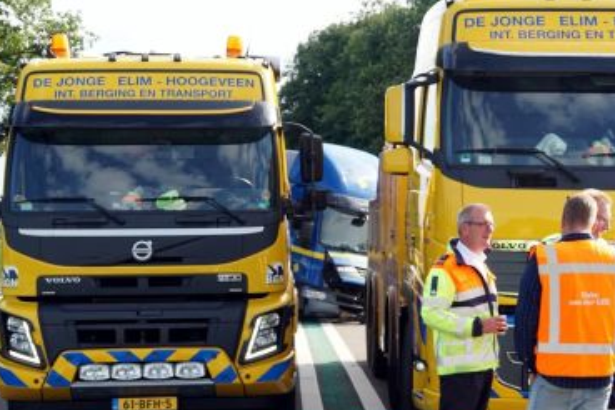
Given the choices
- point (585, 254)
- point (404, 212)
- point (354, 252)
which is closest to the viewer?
point (585, 254)

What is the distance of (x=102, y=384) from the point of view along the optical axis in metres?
9.18

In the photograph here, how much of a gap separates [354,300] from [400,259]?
46.9ft

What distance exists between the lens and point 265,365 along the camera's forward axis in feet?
30.5

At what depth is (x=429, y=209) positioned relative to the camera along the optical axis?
860cm

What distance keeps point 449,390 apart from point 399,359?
10.1 ft

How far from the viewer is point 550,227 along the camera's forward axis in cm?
808

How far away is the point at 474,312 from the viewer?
21.9 feet

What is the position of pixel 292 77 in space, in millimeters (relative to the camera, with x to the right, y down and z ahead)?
(-899, -7690, 75772)

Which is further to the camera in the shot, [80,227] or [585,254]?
[80,227]

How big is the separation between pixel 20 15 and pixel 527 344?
96.2 feet

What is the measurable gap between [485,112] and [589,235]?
252cm

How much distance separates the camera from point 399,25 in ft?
154

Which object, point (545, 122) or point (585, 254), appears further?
point (545, 122)

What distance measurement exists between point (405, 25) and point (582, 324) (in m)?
40.5

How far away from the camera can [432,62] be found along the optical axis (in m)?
9.19

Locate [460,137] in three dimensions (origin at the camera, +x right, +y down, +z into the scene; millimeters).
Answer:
(1029, -453, 8372)

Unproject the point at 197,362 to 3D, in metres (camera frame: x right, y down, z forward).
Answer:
(-0.81, 1.16, 9.22)

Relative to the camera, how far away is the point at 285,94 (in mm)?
75558

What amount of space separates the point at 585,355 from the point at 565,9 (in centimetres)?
348

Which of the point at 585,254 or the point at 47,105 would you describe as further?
the point at 47,105

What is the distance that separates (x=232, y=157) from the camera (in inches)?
381

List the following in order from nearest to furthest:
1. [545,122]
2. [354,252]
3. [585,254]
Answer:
[585,254], [545,122], [354,252]
